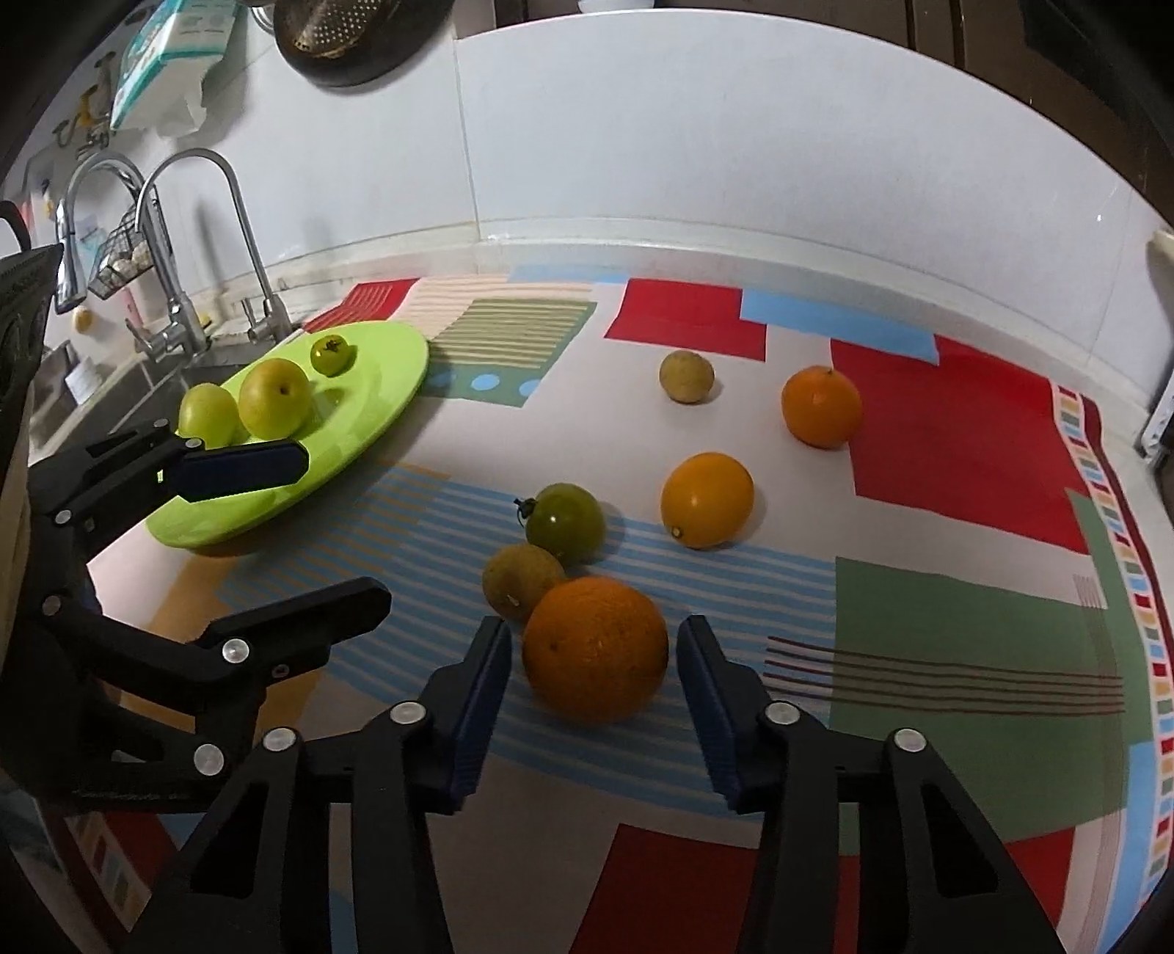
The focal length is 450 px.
Question: If the true camera distance of the matte yellowish fruit at column 685, row 376 were mistakenly recorded as the distance of the dull brownish-green fruit at column 519, row 580, would the recorded value for the dull brownish-green fruit at column 519, row 580 be too high or too low?
Answer: Too high.

Question: Using column numbers that increase to the right, is the column of the stemmed tangerine at column 819, row 406 the smaller number compared with the dull brownish-green fruit at column 519, row 580?
Answer: No.

Question: A time-of-flight sensor at the camera times light round trips. Which gives the shorter round trip: the big orange at column 596, row 646 or the stemmed tangerine at column 819, row 406?
Answer: The big orange.

Question: If the image were spun a whole turn in its own plane, would the dull brownish-green fruit at column 519, row 580 lie to the left or right of the stemmed tangerine at column 819, row 406?
Answer: Left.

